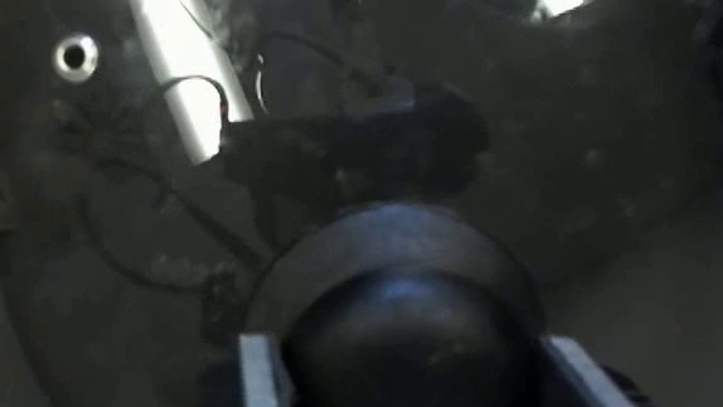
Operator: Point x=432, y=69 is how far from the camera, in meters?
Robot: 0.193
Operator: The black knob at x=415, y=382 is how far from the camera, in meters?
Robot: 0.157
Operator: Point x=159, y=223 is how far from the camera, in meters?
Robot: 0.191
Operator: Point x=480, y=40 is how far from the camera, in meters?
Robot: 0.194
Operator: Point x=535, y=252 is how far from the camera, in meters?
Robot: 0.203
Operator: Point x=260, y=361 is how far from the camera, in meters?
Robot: 0.151
